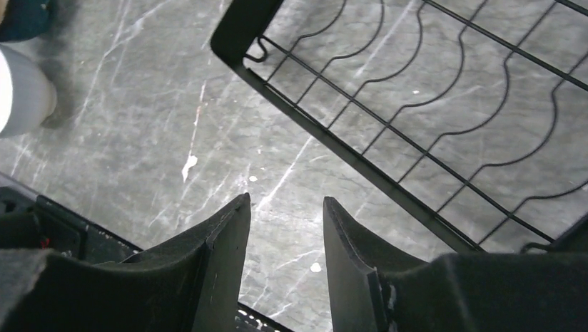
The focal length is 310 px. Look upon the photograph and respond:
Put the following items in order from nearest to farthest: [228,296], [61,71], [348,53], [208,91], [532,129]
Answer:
[228,296], [532,129], [348,53], [208,91], [61,71]

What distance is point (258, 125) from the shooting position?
1.018 ft

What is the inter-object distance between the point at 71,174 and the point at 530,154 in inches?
20.74

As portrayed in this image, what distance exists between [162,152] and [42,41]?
269 mm

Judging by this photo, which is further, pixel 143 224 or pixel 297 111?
pixel 143 224

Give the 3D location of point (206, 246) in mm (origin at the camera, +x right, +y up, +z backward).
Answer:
(-24, -22, -84)

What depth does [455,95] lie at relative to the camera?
0.792 feet

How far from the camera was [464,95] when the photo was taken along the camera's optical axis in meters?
0.239

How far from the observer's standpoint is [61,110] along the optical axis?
428 millimetres

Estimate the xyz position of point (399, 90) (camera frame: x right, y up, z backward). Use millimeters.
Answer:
(89, 64, -257)

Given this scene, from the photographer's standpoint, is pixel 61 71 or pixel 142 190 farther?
pixel 61 71

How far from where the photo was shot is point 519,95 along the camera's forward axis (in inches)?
8.87

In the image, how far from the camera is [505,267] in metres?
0.032

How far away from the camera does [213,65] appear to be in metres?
0.327

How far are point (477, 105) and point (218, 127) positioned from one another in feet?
0.794

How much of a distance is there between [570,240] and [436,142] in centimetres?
11.2

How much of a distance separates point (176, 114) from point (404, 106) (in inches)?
9.63

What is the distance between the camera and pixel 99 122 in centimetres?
40.0

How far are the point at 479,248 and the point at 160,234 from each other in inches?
13.11

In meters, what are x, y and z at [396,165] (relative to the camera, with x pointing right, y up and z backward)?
(0.087, 0.000, -0.262)

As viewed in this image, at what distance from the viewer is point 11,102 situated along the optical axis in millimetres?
358

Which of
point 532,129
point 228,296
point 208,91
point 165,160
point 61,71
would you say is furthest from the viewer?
point 61,71

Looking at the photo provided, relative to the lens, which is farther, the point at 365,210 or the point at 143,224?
the point at 143,224
